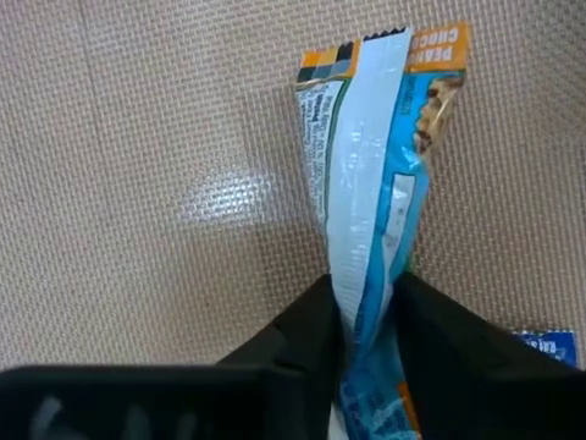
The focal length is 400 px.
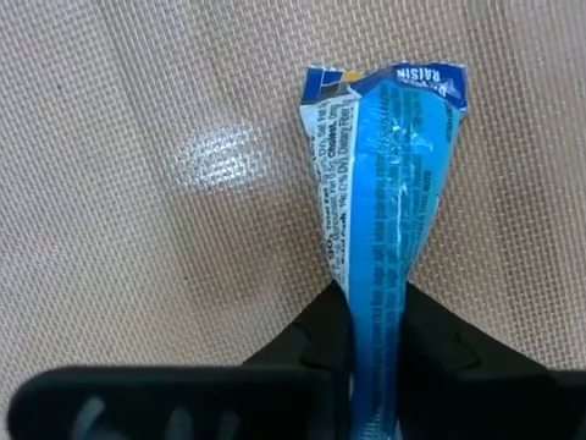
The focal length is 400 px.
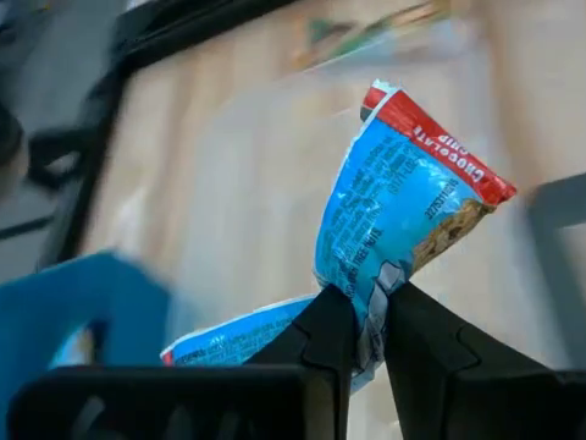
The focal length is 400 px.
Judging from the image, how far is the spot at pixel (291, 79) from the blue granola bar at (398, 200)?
26.1 cm
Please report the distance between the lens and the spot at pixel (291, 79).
32.2 cm
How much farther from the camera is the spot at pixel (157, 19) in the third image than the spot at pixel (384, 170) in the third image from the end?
37.0 cm
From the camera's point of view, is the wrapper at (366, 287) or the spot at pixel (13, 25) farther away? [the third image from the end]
The spot at pixel (13, 25)
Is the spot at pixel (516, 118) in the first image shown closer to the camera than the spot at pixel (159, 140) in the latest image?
Yep
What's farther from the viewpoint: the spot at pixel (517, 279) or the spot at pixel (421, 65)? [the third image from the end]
The spot at pixel (517, 279)
